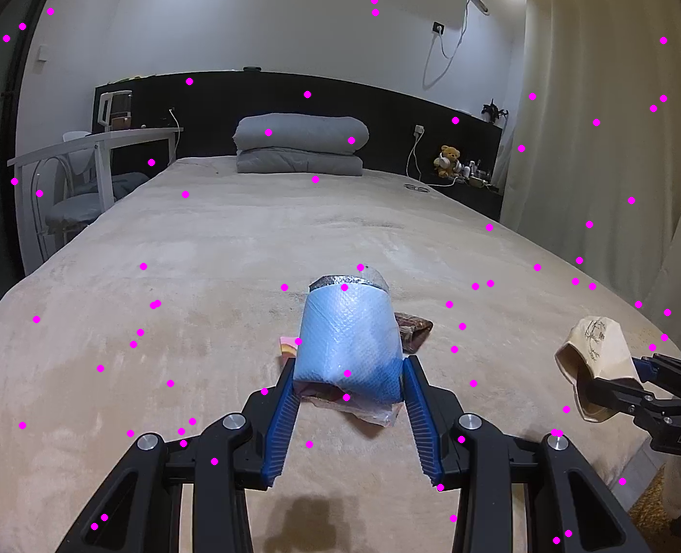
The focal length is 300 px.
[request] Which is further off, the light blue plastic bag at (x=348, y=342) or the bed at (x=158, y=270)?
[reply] The bed
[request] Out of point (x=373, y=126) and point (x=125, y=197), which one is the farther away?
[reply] Point (x=373, y=126)
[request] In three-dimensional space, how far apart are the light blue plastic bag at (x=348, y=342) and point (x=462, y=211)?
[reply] 50.4 inches
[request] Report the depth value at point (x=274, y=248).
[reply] 20.0 inches
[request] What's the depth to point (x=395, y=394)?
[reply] 4.0 inches
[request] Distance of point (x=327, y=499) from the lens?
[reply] 6.8 inches
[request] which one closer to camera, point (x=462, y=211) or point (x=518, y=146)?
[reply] Point (x=462, y=211)
